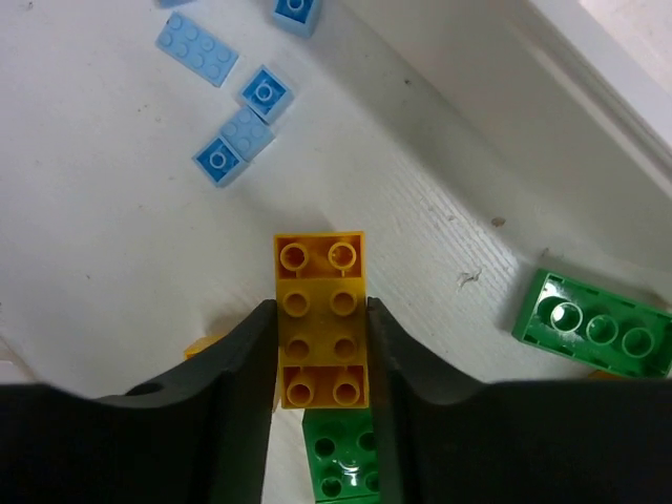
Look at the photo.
From the camera, how far is the surface at (99,181)?
A: 4.1 centimeters B: 2.0 centimeters C: 8.6 centimeters D: 18.0 centimeters
Answer:
D
Depth to the surface at (18,281), please.
A: 6.8 centimeters B: 31.1 centimeters C: 11.2 centimeters D: 18.7 centimeters
Answer:
D
How far is the surface at (192,307) from where the picture was taken?
A: 31.0 centimeters B: 18.5 centimeters
Answer:
B
distance camera the surface at (502,338)
A: 18.3 centimeters B: 8.5 centimeters
Answer:
A
which is nearer, the surface at (332,377) or the surface at (420,376)
A: the surface at (332,377) B: the surface at (420,376)
Answer:
B
